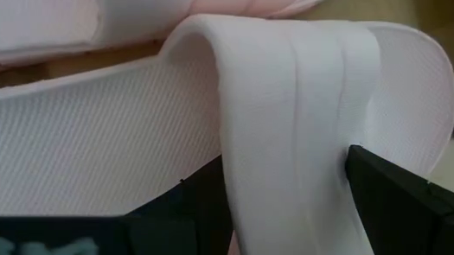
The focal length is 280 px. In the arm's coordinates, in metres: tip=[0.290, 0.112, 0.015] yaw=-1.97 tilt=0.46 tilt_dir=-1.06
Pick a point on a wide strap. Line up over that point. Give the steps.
Wide strap: at (291, 127)
Where the gripper would land: (293, 157)
Gap right in the image ~ -0.009 m
Gap up in the image ~ 0.013 m
Image right, in the arm's axes = (cos(yaw), sin(yaw)) = (cos(-1.97), sin(-1.97)) = (-0.389, -0.921)
Image up, in the arm's axes = (-sin(yaw), cos(yaw)) = (0.921, -0.389)
Move = gap right * image right + gap up * image up = -0.009 * (-0.389, -0.921) + 0.013 * (0.921, -0.389) = (0.015, 0.003) m
Target = tip + move = (0.290, 0.112) + (0.015, 0.003) = (0.305, 0.115) m
Distance to move = sqrt(0.015**2 + 0.003**2) = 0.015 m
Already lined up (within 0.02 m)? 0.015 < 0.02, so yes
